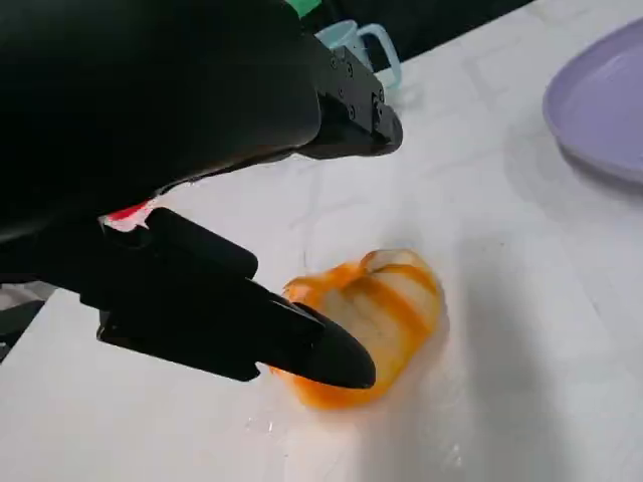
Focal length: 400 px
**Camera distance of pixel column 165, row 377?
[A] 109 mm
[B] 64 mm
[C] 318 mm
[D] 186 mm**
[C] 318 mm

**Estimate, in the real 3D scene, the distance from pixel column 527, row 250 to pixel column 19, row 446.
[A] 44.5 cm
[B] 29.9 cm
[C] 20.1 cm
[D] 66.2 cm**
[A] 44.5 cm

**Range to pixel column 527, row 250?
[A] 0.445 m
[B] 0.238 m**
[B] 0.238 m

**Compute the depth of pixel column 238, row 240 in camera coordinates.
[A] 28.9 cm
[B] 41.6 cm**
[B] 41.6 cm

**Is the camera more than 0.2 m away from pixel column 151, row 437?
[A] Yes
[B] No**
[A] Yes

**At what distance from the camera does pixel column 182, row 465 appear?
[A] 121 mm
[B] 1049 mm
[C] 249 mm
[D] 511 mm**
[C] 249 mm

